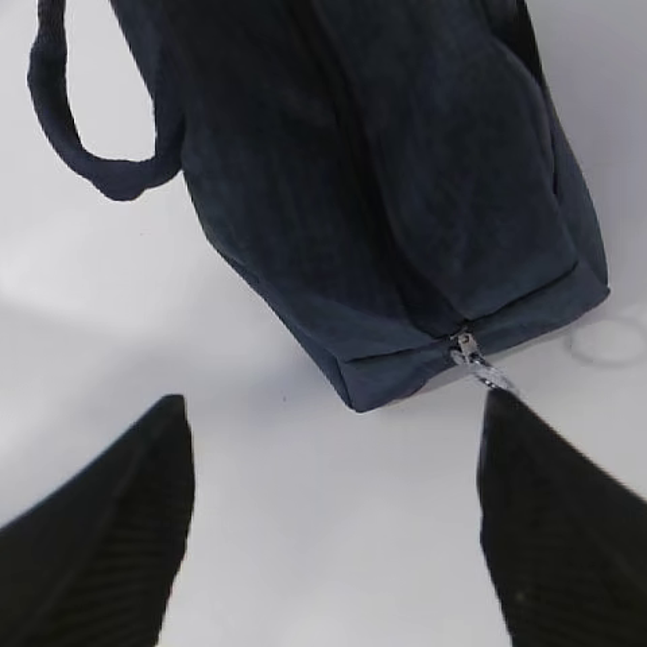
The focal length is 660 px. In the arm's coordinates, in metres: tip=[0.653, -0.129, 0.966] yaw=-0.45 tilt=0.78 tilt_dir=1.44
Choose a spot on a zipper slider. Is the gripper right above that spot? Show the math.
Zipper slider: pixel (467, 353)
Spot straight below the gripper: (451, 479)
Error right in the image ≈ 0.015 m
Error up in the image ≈ 0.044 m
Image right, in the arm's axes = (cos(yaw), sin(yaw)) = (cos(-0.45), sin(-0.45)) = (0.900, -0.435)
Image up, in the arm's axes = (-sin(yaw), cos(yaw)) = (0.435, 0.900)
Move = error right × image right + error up × image up = 0.015 × (0.900, -0.435) + 0.044 × (0.435, 0.900) = (0.033, 0.033) m
New position = tip + move = (0.653, -0.129) + (0.033, 0.033) = (0.686, -0.096) m
Distance to move = √(0.033² + 0.033²) = 0.047 m
Lined up (within 0.02 m)? 0.047 ≥ 0.02, so no
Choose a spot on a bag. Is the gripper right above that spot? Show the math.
Bag: pixel (371, 151)
Spot straight below the gripper: (451, 479)
Error right in the image ≈ 0.002 m
Error up in the image ≈ 0.079 m
Image right, in the arm's axes = (cos(yaw), sin(yaw)) = (cos(-0.45), sin(-0.45)) = (0.900, -0.435)
Image up, in the arm's axes = (-sin(yaw), cos(yaw)) = (0.435, 0.900)
Move = error right × image right + error up × image up = 0.002 × (0.900, -0.435) + 0.079 × (0.435, 0.900) = (0.036, 0.070) m
New position = tip + move = (0.653, -0.129) + (0.036, 0.070) = (0.689, -0.059) m
Distance to move = √(0.036² + 0.070²) = 0.079 m
Lined up (within 0.02 m)? 0.079 ≥ 0.02, so no
